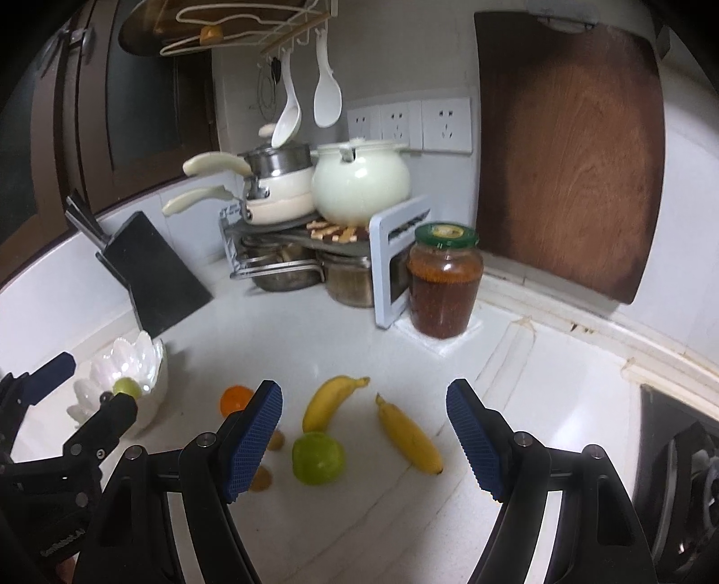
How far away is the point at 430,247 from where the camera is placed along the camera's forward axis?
32.1cm

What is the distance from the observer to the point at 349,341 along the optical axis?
0.40 metres

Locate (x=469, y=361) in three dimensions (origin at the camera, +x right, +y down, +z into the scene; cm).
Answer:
(14.0, 7.0, 34.4)

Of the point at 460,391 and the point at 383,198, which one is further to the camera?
the point at 383,198

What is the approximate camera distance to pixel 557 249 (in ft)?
1.01

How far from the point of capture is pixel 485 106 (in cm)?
27.8

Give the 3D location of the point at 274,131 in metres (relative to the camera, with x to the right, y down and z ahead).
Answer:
(-0.161, -0.321, 0.407)

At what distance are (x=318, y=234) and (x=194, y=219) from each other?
34.7cm

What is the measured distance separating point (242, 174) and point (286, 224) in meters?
0.12

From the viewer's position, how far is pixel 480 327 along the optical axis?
40.0 centimetres

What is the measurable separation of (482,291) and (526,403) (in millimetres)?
228

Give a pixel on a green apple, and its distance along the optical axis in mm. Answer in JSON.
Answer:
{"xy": [318, 457], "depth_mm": 206}

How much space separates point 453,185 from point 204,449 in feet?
1.51

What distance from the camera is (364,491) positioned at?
216mm

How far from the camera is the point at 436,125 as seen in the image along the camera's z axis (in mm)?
361

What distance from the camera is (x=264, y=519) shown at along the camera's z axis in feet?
0.62

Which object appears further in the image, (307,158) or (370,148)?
(307,158)

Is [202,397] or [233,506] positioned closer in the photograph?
[233,506]
